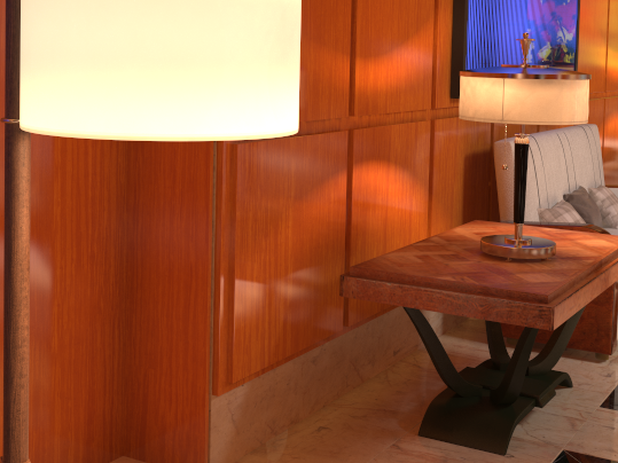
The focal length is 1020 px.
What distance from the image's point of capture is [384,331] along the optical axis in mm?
4352

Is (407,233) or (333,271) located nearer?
(333,271)

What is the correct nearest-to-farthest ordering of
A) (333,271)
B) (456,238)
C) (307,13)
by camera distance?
(307,13) < (333,271) < (456,238)

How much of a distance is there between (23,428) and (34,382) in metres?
1.83

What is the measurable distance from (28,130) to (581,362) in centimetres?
392

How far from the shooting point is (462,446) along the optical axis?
359 centimetres

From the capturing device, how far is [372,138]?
3.94m

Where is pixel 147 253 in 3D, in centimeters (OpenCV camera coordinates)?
(-51, 7, 324)

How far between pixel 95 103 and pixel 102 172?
7.32ft

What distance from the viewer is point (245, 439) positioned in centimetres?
344

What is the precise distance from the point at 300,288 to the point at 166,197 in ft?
2.12

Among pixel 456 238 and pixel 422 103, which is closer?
pixel 456 238

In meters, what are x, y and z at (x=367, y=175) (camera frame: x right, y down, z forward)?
(0.23, -0.22, 3.94)

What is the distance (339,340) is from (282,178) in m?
0.88

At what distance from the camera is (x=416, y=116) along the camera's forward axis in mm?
4362

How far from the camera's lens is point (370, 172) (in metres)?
3.97

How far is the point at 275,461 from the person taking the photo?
134 inches

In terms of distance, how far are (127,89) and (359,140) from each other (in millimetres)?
2939

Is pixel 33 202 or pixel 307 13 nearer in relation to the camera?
pixel 33 202

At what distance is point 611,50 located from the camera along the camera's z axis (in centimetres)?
730

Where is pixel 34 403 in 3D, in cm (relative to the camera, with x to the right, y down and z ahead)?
(-80, 50, 300)

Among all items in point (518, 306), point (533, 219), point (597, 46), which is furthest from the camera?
point (597, 46)

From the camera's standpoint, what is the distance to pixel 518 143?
12.0 ft
